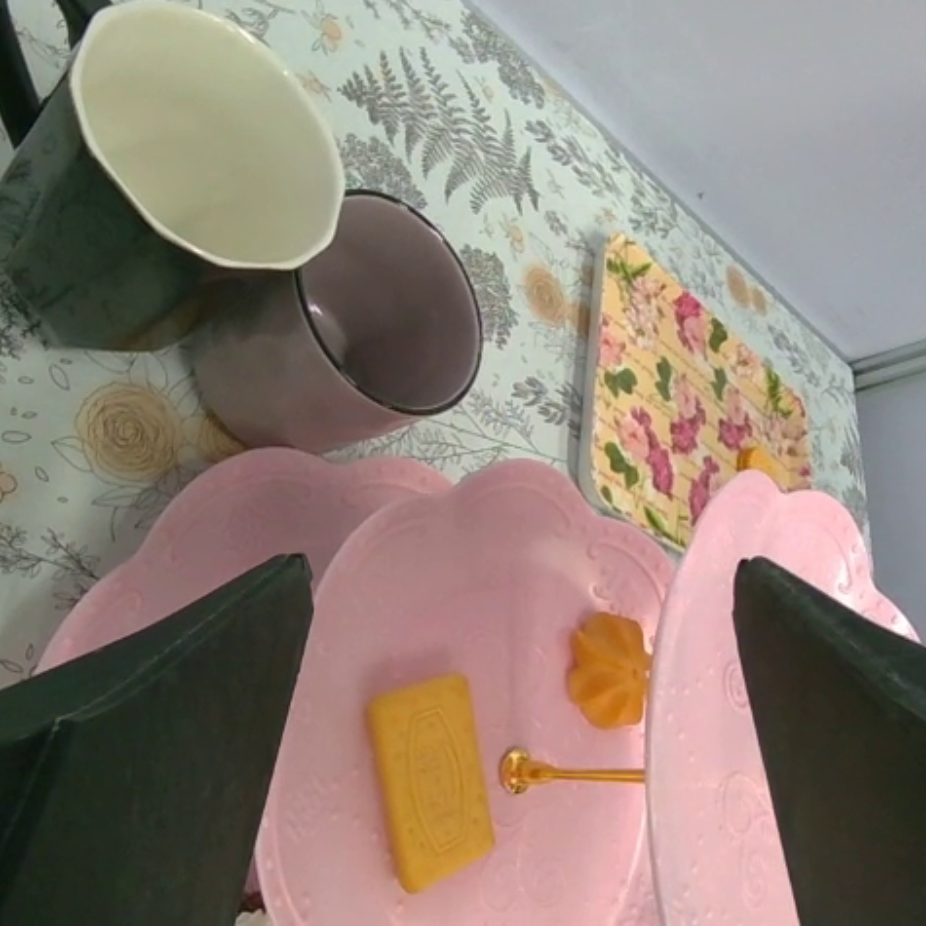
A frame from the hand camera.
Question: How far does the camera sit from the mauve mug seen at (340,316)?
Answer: It's roughly 379 mm from the lens.

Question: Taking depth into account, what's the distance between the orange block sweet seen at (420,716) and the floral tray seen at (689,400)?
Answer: That's roughly 434 mm.

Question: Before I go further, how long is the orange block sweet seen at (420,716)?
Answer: My estimate is 56 mm.

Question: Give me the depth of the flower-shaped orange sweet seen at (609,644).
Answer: Looks like 306 mm.

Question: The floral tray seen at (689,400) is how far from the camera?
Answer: It's about 633 mm away.

